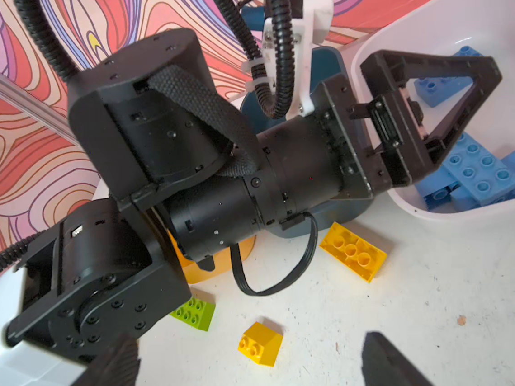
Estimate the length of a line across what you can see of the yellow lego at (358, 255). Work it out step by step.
True size ≈ 6.2 cm
Endpoints: (326, 235), (379, 269)
Size in pixels = √((379 - 326)² + (269 - 235)²) = 63 px
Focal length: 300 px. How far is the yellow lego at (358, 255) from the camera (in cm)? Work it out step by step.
Depth = focal length · true size / size in pixels = 300 · 6.2 / 63 = 29.5 cm
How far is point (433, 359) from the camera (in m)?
0.250
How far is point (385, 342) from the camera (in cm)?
8.4
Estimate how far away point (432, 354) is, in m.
0.252
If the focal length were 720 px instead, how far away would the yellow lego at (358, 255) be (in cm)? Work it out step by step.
Depth = focal length · true size / size in pixels = 720 · 6.2 / 63 = 70.9 cm
